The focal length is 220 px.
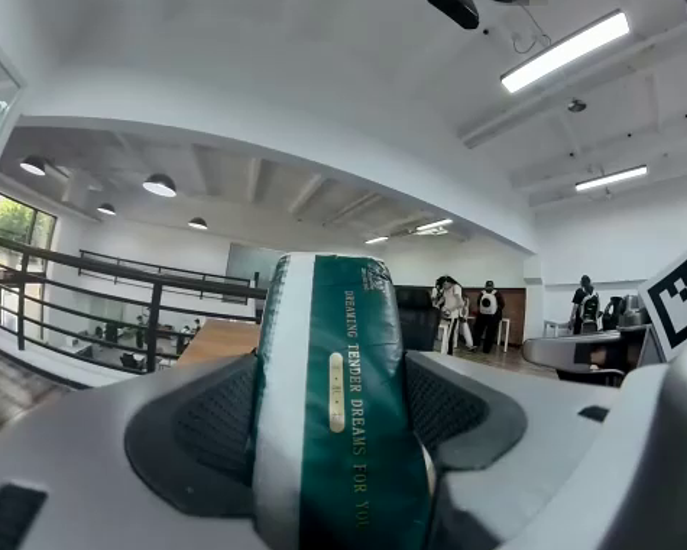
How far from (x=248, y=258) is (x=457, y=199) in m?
6.191

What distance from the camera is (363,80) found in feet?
6.603

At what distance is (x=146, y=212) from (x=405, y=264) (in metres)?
8.256

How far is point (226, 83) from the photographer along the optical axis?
137.8 centimetres

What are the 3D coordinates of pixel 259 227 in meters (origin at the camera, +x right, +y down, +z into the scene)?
(-2.695, -1.488, 6.591)

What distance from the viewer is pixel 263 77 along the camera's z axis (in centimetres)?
153.0

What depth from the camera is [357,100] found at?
1999 millimetres

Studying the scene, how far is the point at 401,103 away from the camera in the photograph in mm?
2266

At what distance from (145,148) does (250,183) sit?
2730mm

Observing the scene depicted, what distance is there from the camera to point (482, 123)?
98.65 inches

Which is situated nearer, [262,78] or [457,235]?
[262,78]

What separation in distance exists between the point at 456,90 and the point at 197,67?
303.7 centimetres

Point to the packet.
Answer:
(336, 426)

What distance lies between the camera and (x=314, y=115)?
1765 mm

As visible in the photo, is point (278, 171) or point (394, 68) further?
point (278, 171)

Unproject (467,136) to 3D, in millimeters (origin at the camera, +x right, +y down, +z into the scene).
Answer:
(1931, -2047, 2704)

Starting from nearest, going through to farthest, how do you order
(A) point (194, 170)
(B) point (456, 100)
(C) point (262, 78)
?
1. (C) point (262, 78)
2. (B) point (456, 100)
3. (A) point (194, 170)

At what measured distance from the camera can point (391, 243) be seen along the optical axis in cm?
746.6
